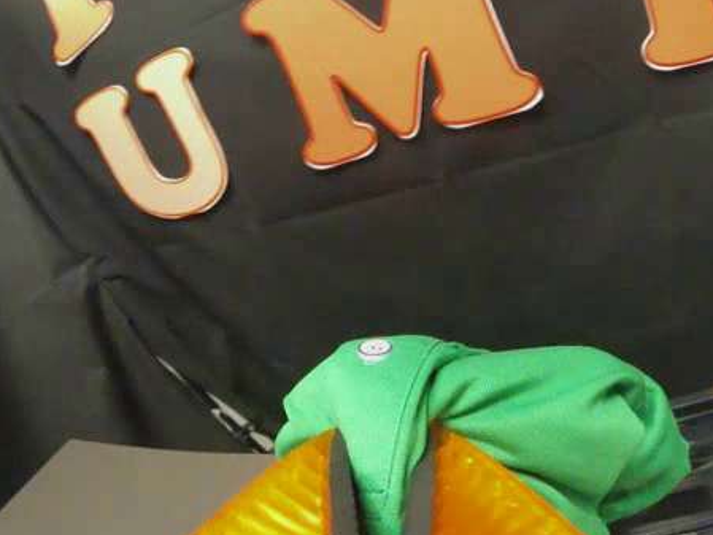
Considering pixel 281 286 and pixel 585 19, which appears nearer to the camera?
pixel 585 19

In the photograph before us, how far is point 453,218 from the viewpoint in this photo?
0.789 meters

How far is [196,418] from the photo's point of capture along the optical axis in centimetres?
112.6

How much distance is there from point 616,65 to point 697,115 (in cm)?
15.4

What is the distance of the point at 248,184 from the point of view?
85.5cm

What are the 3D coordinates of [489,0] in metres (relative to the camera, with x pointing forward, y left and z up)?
(0.606, -0.186, 0.424)

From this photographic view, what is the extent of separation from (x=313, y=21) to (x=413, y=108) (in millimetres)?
218

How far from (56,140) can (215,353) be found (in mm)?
630

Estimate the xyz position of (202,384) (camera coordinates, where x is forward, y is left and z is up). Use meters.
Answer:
(1.136, 0.360, -0.323)

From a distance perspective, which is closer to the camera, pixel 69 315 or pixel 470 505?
pixel 470 505

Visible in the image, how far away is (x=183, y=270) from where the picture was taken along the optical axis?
0.993 meters

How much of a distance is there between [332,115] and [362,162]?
0.321ft

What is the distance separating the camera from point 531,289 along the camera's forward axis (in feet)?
2.665

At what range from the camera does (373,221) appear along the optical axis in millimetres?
830

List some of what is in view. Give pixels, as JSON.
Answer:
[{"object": "green garment", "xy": [532, 415]}, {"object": "small pale button", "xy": [373, 353]}]

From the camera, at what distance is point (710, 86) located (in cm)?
57.0

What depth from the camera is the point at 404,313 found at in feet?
2.977

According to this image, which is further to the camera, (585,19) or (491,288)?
(491,288)
